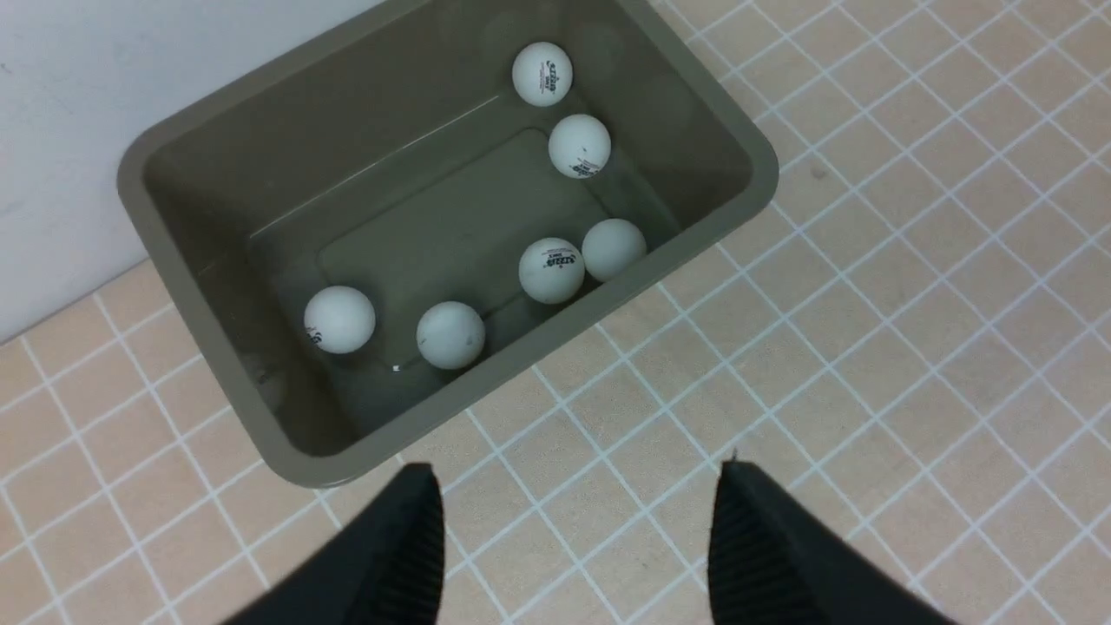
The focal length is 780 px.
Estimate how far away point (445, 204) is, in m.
0.511
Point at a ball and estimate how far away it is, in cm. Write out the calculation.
Pixel: (341, 318)
Edges: (315, 295), (364, 344)
Span in the image = √((364 − 315)² + (344 − 295)²) = 69 px
Real span ≈ 3.9 cm
Depth = focal length × real span / span in the image = 780 × 3.9 / 69 = 44.1 cm
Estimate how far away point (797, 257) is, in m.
0.499
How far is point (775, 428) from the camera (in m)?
0.461
